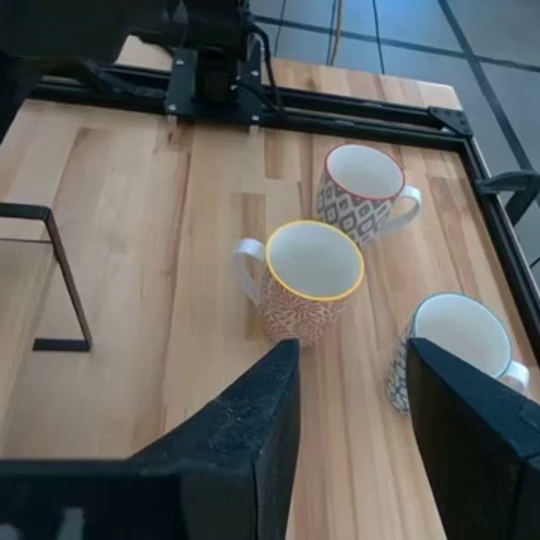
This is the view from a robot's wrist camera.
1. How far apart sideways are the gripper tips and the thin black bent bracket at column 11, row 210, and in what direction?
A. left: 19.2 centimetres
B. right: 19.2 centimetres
A
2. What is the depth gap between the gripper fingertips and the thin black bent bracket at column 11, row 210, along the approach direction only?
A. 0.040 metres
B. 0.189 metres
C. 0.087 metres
B
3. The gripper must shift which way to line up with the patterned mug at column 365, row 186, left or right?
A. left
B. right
B
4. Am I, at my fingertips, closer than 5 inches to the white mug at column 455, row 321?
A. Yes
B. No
B
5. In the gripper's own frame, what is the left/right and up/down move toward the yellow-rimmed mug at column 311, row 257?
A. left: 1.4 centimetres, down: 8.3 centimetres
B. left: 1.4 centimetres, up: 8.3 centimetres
A
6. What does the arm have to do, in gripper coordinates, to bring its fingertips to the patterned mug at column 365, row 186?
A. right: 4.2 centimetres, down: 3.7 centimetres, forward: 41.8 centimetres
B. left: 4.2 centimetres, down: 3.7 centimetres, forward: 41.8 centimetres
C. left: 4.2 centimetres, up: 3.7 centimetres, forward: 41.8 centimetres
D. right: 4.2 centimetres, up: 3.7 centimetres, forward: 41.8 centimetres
A
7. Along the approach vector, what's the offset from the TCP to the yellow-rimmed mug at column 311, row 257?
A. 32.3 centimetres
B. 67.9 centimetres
A
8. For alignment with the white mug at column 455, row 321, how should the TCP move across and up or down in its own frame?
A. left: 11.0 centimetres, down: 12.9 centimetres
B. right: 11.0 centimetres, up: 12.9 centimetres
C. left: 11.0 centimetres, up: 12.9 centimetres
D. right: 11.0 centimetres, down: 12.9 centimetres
D
